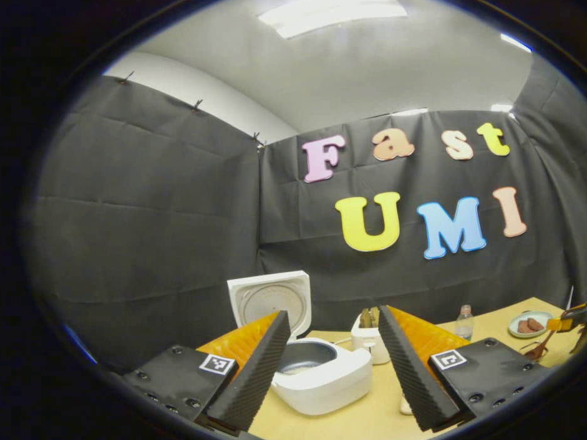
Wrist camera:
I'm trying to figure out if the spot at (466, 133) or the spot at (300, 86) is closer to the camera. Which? Pretty sure it's the spot at (466, 133).
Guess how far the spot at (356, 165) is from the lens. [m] Depth: 1.074m.
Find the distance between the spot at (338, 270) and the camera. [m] The depth is 0.974m.
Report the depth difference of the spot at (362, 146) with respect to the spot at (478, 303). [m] About 0.516m.
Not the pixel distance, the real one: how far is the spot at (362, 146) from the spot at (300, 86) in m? My estimate is 1.889m.
